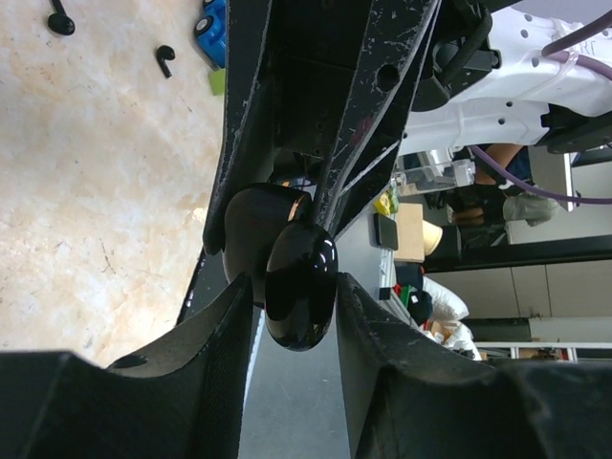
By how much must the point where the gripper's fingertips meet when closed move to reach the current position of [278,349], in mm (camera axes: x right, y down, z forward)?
(-32, 137, 388)

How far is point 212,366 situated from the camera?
72mm

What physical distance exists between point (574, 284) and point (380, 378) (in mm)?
4768

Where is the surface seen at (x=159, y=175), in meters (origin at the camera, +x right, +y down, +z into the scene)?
(-0.144, -0.053, 0.400)

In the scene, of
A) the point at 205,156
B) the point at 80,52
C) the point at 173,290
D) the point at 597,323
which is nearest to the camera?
the point at 80,52

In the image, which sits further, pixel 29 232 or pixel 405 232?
pixel 405 232

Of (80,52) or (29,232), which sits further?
(80,52)

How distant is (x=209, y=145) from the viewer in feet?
1.561

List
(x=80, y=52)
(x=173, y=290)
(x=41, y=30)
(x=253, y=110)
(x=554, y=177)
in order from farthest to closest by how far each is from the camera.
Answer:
1. (x=554, y=177)
2. (x=173, y=290)
3. (x=80, y=52)
4. (x=41, y=30)
5. (x=253, y=110)

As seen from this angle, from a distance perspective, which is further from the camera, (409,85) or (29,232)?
(29,232)

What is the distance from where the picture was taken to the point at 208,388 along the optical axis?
66 millimetres

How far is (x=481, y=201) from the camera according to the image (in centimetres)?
544.1

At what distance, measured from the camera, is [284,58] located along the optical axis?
17.7 cm

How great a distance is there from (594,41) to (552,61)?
0.174ft

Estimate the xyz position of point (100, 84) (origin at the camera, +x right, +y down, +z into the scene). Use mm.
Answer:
(-179, -126, 353)

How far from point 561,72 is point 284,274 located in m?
0.311

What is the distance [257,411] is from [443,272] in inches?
168.27

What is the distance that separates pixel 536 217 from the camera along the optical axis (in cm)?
442.5

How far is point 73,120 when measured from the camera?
325 millimetres

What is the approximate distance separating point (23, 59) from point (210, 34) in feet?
0.723

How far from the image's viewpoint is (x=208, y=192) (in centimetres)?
46.3

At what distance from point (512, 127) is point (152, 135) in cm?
36.9

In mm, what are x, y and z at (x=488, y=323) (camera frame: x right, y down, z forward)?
(1881, 976, 4310)

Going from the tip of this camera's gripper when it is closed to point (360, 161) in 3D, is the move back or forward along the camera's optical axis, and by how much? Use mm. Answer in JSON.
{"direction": "forward", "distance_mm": 23}

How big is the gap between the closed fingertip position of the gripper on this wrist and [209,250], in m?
0.037

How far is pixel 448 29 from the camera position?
25.6cm

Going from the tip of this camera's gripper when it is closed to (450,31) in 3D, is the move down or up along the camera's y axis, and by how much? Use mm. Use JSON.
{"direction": "up", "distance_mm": 142}
